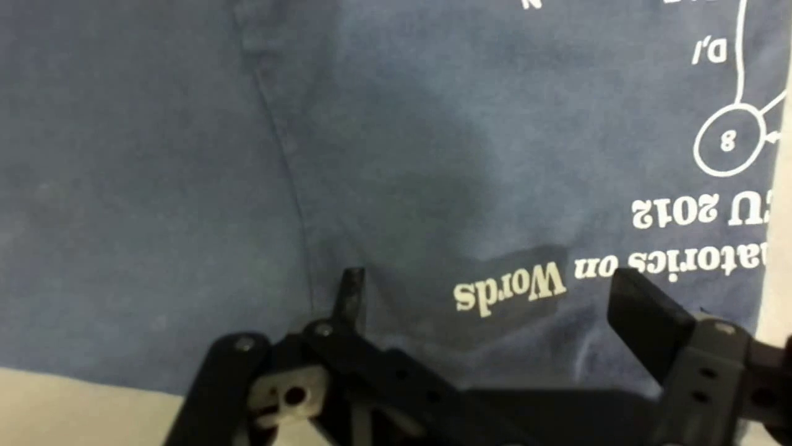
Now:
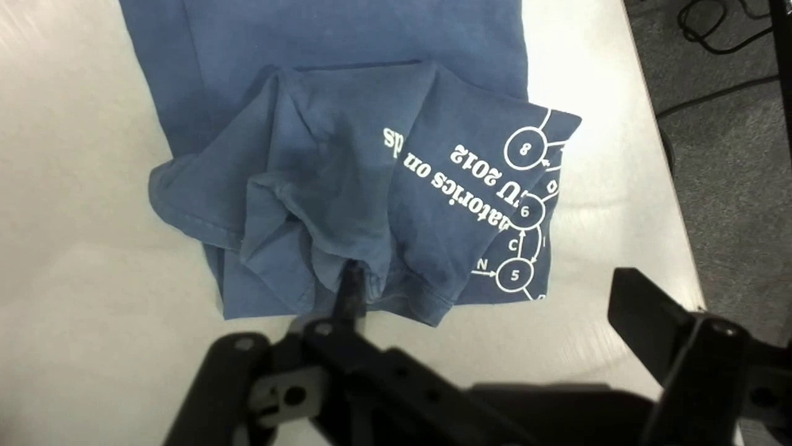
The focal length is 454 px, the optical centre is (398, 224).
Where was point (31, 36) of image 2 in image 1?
out of view
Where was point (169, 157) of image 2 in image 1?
out of view
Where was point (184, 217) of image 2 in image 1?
out of view
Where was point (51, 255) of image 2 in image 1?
out of view
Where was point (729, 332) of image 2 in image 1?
on the gripper
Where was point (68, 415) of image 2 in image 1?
out of view
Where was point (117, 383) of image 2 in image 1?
out of view
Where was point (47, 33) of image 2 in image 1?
out of view
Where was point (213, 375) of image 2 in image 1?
on the gripper
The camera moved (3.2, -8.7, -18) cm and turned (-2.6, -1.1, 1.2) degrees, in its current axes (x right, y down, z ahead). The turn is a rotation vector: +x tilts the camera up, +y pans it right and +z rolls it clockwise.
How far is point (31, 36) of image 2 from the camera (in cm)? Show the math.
Same point in image 1: out of view, so can't triangulate
Depth ≈ 26.6 cm
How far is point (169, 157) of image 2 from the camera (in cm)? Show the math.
Same point in image 1: out of view, so can't triangulate
Depth ≈ 29.7 cm
